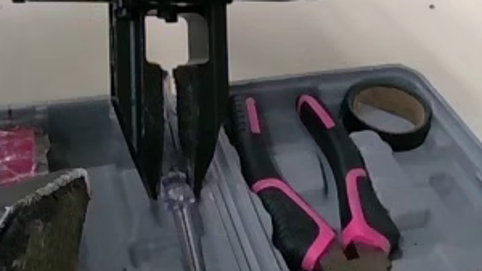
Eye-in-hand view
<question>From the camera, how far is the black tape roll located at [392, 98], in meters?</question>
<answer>0.318 m</answer>
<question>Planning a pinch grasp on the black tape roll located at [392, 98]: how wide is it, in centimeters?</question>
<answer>4.4 cm</answer>
